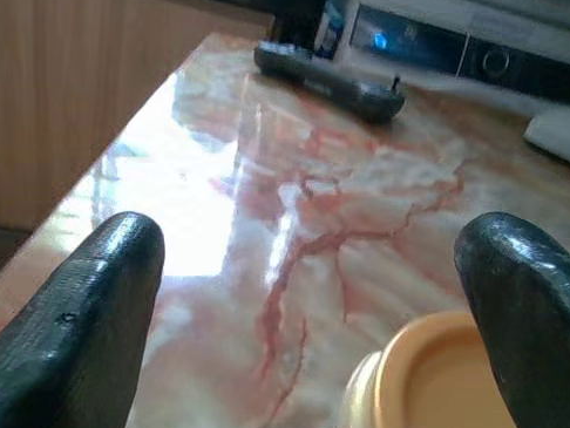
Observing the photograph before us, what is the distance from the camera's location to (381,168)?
1.539 feet

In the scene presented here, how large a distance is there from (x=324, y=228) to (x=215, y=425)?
18.1 cm

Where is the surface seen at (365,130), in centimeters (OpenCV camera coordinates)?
(9.2, -9.5, 54.6)

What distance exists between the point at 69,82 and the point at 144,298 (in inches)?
40.73

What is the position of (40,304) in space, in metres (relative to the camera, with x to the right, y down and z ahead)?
(-0.035, 0.013, 0.067)

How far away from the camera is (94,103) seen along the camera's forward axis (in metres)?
1.01

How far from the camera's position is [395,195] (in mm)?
429

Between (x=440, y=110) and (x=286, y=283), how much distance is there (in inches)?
19.82

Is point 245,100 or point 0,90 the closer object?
point 245,100

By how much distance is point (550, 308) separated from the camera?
0.232 ft

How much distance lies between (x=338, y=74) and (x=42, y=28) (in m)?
0.69

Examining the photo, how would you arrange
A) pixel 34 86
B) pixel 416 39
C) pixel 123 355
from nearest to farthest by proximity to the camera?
pixel 123 355 → pixel 416 39 → pixel 34 86

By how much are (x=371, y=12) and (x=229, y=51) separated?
1.009 ft

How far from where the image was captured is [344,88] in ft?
1.88

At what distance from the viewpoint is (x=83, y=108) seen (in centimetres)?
101.5

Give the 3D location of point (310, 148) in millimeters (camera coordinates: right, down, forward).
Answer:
(24, -64, 461)

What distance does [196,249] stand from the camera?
294 millimetres

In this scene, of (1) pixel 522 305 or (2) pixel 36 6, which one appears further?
(2) pixel 36 6

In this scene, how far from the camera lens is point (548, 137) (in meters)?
0.63

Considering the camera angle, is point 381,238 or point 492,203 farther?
point 492,203

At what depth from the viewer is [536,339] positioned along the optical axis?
75 millimetres

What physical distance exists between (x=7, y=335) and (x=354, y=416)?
5.13 inches

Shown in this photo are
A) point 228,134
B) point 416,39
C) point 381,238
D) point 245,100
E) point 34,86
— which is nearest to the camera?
point 381,238
